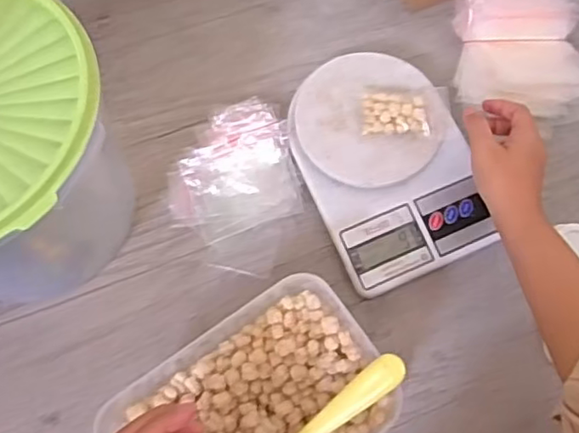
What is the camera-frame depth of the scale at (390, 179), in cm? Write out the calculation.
Edge pixels: (334, 57), (434, 271)
Physical span across the line of sight ≈ 20.9 cm
Span in the image = √((434 - 334)² + (271 - 57)²) = 236 px
Focal length ≈ 610 px
Depth = focal length · physical span / span in the image = 610 · 20.9 / 236 = 54.0 cm
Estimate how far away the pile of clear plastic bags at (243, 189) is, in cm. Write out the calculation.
Edge pixels: (251, 98), (251, 278)
Physical span across the line of sight ≈ 15.7 cm
Span in the image = 278 - 98 = 180 px
Depth = focal length · physical span / span in the image = 610 · 15.7 / 180 = 53.2 cm
